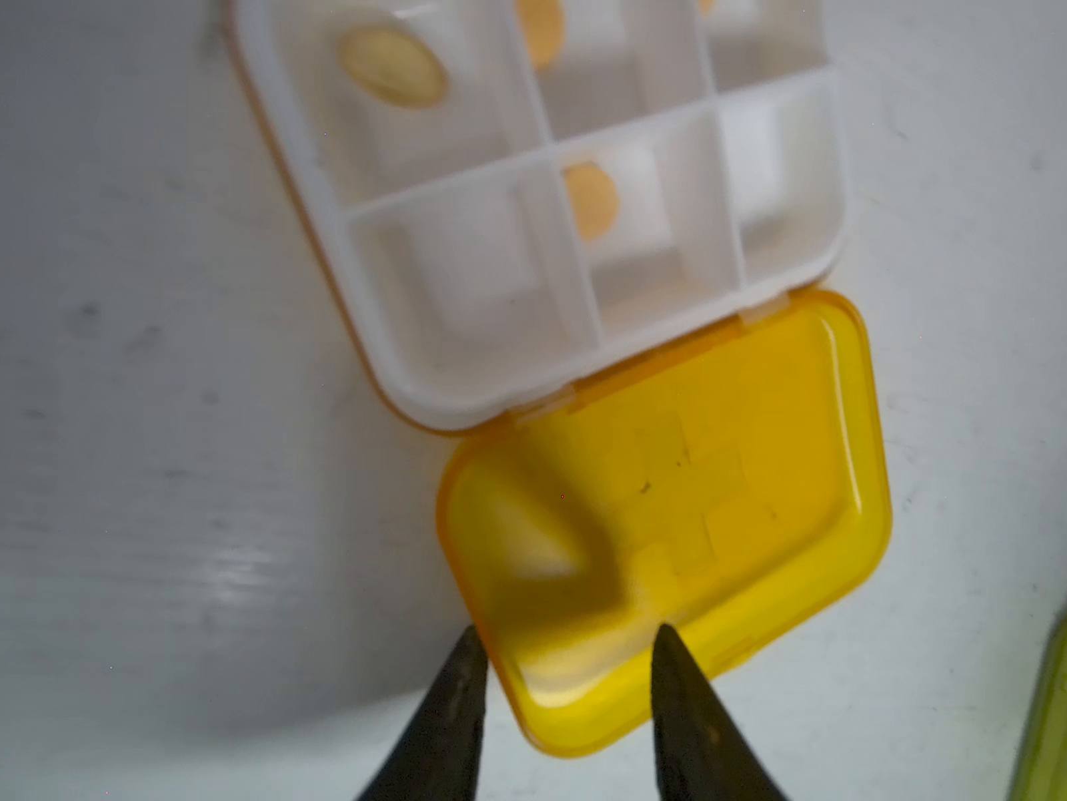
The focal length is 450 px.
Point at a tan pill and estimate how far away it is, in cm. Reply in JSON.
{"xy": [390, 62], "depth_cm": 7.2}
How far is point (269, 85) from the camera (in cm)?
6.7
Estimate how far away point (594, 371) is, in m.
0.091
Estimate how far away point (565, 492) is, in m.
0.094
